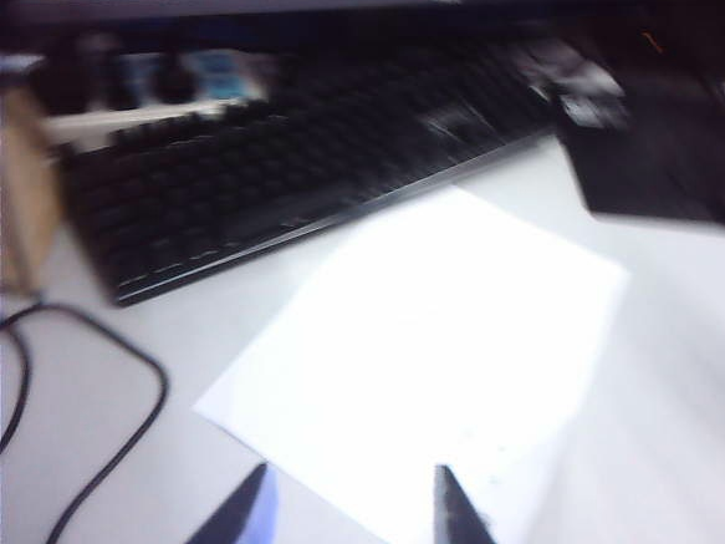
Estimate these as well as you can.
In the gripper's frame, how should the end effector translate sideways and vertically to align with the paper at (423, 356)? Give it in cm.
The gripper should go 1.7 cm right and 18.2 cm down.

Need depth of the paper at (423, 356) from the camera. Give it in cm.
The paper at (423, 356) sits about 39.9 cm away.

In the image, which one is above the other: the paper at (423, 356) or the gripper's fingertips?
The paper at (423, 356) appears above the gripper's fingertips in the image.

